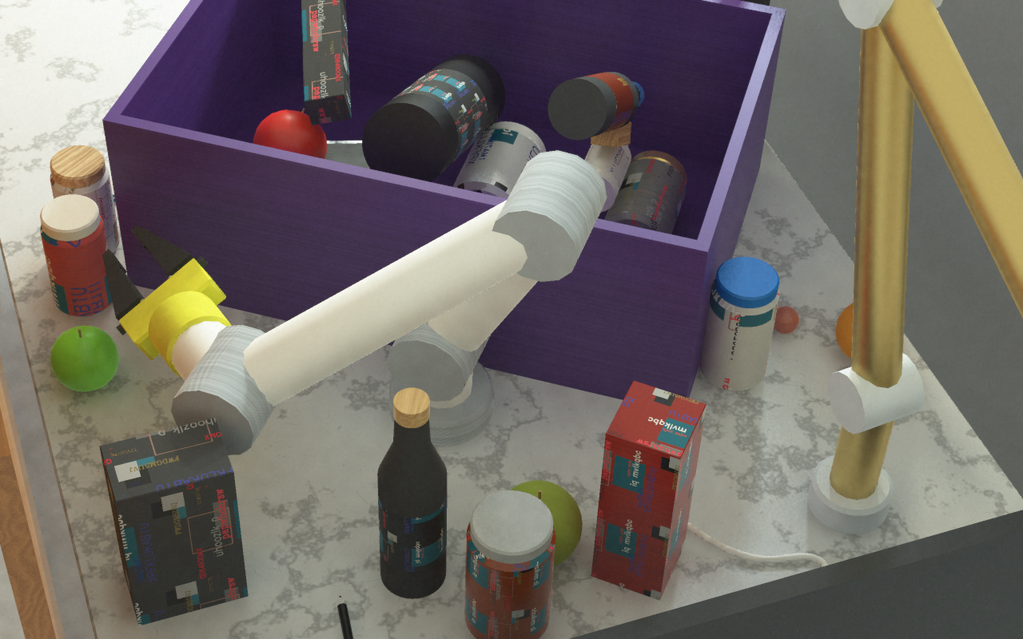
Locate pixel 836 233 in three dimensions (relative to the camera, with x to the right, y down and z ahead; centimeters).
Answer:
(40.7, -10.8, 228.6)

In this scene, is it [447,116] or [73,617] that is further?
[73,617]

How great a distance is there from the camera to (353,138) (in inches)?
82.73

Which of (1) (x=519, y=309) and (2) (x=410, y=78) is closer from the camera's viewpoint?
(1) (x=519, y=309)

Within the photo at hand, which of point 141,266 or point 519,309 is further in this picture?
point 141,266

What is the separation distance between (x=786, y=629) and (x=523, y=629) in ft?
0.748

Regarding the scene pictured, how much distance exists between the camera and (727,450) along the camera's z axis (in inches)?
70.26

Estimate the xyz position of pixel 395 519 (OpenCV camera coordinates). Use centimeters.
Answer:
(-10.0, 17.2, 157.1)

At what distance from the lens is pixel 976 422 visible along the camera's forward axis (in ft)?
6.746

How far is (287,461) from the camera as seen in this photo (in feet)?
5.762

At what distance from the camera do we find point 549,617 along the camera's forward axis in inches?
63.80

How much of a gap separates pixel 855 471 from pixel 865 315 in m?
0.178

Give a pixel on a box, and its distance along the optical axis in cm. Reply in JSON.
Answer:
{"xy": [176, 520], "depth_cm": 153.6}

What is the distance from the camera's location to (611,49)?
2021mm

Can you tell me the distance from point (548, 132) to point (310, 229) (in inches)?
16.86

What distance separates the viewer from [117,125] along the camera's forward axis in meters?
1.767

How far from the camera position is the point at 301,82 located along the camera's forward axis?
2172 millimetres

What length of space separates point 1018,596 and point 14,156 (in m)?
1.187
